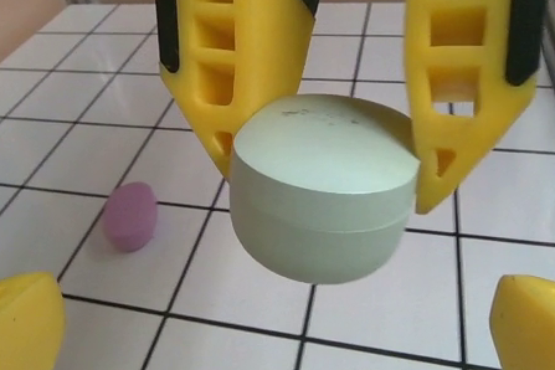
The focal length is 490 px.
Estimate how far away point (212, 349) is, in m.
0.325
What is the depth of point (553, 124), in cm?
44.9
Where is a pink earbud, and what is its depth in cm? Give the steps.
Location: (132, 215)
Opposite edges: (129, 184), (129, 252)
Size in pixels = 252 − 184 = 68 px
True size ≈ 6.0 cm
Distance from the camera = focal length × true size ÷ size in pixels = 490 × 6.0 ÷ 68 = 43.2 cm
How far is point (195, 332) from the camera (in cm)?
33.6
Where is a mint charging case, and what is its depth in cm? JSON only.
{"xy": [324, 194], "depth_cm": 8.9}
